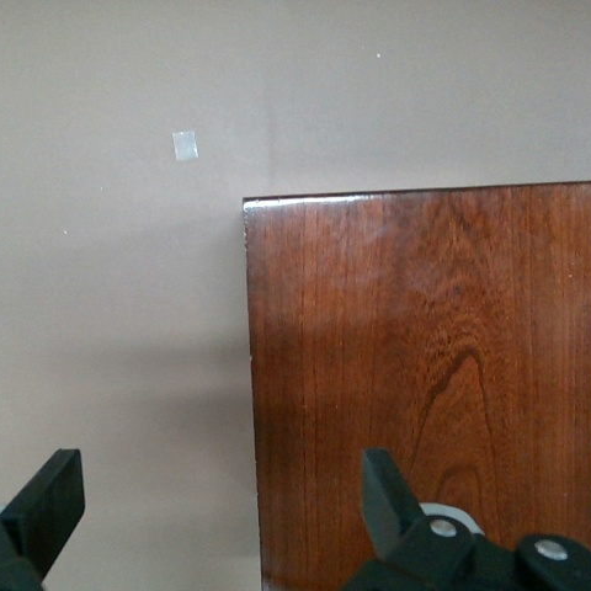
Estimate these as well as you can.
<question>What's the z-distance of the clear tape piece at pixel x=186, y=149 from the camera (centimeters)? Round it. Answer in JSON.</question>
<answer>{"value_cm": 53}</answer>
